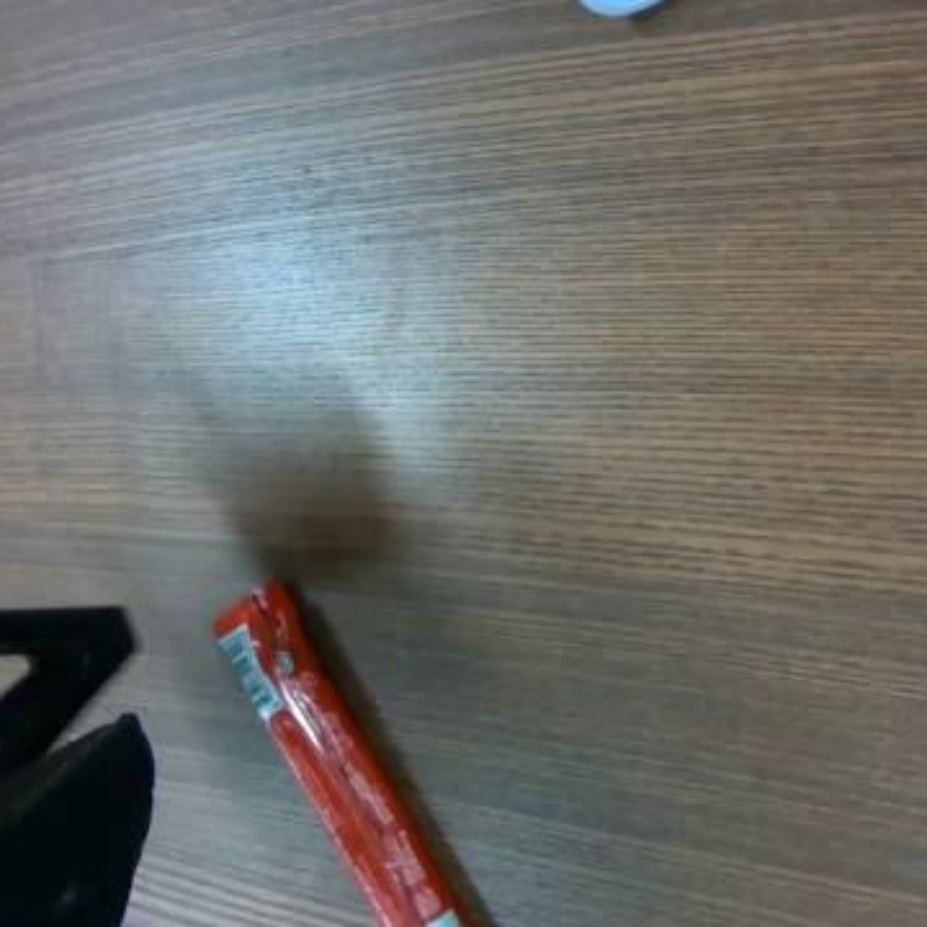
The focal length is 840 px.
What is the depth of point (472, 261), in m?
0.26
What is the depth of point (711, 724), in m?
0.24
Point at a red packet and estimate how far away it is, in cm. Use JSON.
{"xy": [261, 627], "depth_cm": 27.8}
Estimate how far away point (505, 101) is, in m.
0.25
